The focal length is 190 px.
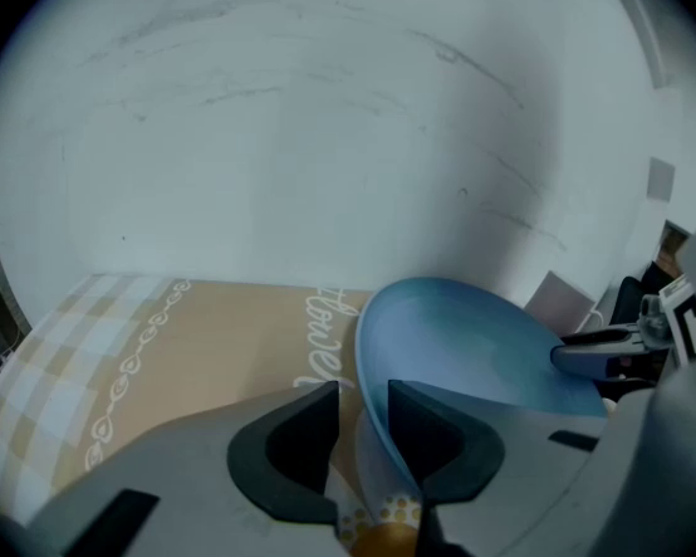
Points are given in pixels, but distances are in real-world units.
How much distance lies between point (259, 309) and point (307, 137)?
16.0 cm

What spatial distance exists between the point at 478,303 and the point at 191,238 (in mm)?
315

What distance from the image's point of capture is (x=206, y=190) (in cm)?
15.0

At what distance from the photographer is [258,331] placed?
146mm

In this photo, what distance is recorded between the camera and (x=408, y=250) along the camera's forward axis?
21.2cm

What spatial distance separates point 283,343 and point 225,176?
157mm

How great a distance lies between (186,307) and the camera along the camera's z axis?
149mm

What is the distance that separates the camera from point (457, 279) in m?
0.243

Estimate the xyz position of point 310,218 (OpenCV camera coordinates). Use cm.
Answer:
(-3.6, -5.9, 18.0)

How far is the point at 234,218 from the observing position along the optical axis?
167 millimetres

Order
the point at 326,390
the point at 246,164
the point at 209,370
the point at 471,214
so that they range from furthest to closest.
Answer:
1. the point at 471,214
2. the point at 246,164
3. the point at 209,370
4. the point at 326,390

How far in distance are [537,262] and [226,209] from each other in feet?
1.574

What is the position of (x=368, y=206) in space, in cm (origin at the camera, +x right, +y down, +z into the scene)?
(2.0, -7.2, 18.3)

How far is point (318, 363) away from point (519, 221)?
1.058 ft

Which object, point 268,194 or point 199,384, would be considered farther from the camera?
point 268,194

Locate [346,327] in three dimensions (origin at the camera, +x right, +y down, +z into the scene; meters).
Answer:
(-0.002, 0.044, 0.167)

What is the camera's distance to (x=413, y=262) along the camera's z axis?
0.220 m

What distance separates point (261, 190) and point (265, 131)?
0.053 meters

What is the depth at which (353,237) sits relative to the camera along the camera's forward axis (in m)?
0.195

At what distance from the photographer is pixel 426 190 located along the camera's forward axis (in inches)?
7.12

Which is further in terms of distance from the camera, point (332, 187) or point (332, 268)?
point (332, 268)

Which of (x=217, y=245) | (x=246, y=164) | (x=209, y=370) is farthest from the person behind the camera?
(x=217, y=245)
